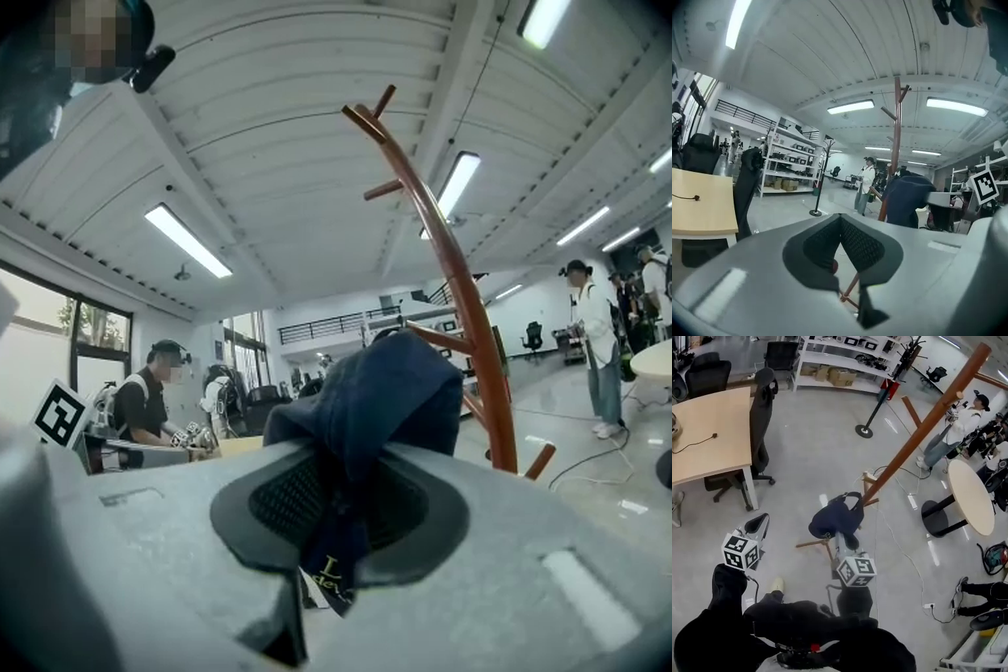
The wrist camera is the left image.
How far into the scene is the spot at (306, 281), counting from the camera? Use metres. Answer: 3.54 metres.
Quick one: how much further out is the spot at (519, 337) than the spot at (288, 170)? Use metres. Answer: 2.94 metres.
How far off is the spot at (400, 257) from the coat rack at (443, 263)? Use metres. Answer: 3.42 metres.
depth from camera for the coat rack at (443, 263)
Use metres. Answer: 0.22 metres.
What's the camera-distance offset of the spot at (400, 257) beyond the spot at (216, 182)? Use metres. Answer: 1.90 metres.
